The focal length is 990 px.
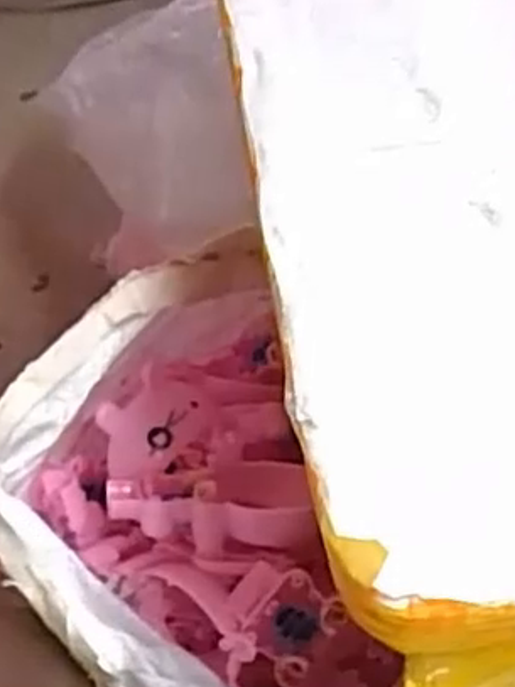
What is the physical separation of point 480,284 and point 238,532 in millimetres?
156

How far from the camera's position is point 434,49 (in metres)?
0.351

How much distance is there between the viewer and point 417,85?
0.343 metres

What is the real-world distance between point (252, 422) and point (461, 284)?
19.1cm

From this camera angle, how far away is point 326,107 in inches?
13.31

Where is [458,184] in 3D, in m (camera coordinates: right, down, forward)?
(0.065, -0.051, 0.315)

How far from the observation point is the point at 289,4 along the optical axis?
367 mm

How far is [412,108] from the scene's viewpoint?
1.109 ft

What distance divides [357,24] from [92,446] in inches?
10.09

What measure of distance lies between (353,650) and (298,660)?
0.035 meters

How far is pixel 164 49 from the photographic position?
2.929 feet

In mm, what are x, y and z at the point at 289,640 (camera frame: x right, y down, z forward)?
(13, 117, 381)

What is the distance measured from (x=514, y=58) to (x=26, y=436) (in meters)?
0.225

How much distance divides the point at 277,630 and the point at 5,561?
10.6 cm

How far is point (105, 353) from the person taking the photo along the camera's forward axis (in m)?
0.393

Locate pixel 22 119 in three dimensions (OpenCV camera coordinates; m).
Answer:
(-0.302, -0.291, 1.368)

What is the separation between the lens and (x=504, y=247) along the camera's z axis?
30.5cm

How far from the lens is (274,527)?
0.393 m
